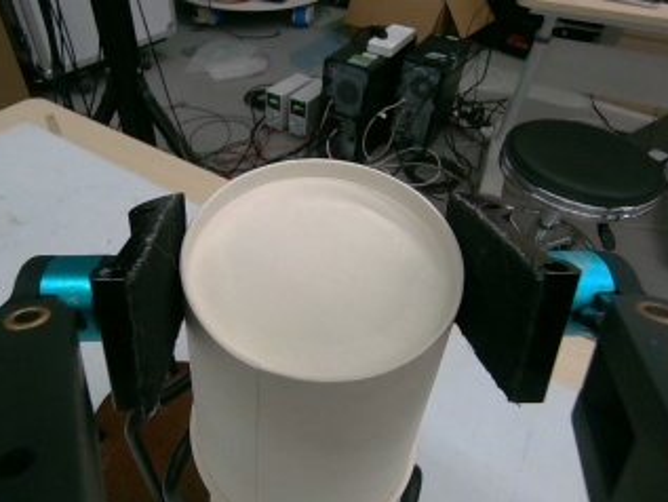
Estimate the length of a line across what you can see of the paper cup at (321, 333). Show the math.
Real size: about 4.9 cm
Opposite edges: (188, 333), (447, 333)
Apparent size = 447 - 188 = 259 px
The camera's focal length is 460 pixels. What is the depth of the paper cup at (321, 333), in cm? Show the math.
Depth = focal length * real size / apparent size = 460 * 4.9 / 259 = 8.7 cm
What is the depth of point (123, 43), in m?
1.31
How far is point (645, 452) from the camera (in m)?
0.06
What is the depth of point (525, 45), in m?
2.40
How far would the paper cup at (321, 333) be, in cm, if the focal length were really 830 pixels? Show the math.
Depth = focal length * real size / apparent size = 830 * 4.9 / 259 = 15.7 cm
